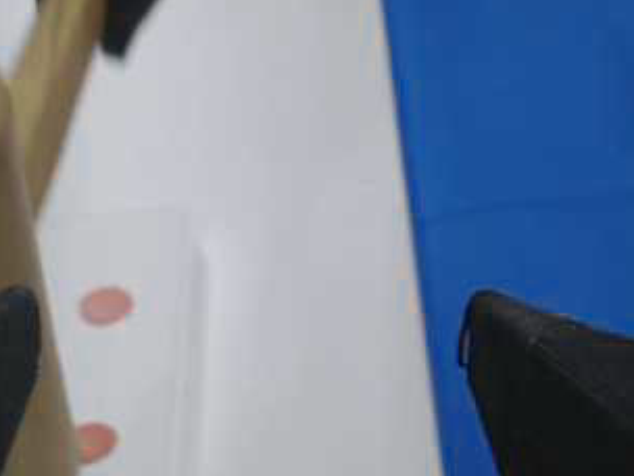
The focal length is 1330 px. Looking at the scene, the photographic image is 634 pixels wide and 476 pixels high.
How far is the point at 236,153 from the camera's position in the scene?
53.3 cm

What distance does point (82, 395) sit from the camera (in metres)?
0.425

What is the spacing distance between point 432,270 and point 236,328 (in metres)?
0.073

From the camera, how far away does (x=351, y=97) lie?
0.552m

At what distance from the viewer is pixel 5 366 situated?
0.493ft

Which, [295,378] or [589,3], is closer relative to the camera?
[295,378]

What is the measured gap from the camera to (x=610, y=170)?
19.95 inches

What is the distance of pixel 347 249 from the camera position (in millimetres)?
486

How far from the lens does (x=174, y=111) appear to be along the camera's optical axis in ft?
1.830

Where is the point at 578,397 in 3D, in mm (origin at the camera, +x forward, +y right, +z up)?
(122, 24, -15)

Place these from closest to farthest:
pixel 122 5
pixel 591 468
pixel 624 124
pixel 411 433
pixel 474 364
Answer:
1. pixel 591 468
2. pixel 474 364
3. pixel 122 5
4. pixel 411 433
5. pixel 624 124

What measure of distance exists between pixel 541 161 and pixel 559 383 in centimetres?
39.4

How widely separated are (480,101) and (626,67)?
2.43 inches

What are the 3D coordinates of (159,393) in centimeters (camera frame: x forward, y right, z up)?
(42.2, -5.0, -5.0)

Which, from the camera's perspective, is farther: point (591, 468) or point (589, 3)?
point (589, 3)

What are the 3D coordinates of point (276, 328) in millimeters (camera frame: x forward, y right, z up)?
(460, -14, -31)

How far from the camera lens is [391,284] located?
47.0cm

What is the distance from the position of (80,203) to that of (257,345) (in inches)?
4.32

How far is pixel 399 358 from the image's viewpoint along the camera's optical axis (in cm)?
44.5

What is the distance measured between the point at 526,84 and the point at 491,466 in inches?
7.73

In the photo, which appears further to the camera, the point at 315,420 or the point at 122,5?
the point at 315,420

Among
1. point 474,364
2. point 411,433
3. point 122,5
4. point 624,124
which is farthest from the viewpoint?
point 624,124

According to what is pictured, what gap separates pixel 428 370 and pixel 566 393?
316 mm
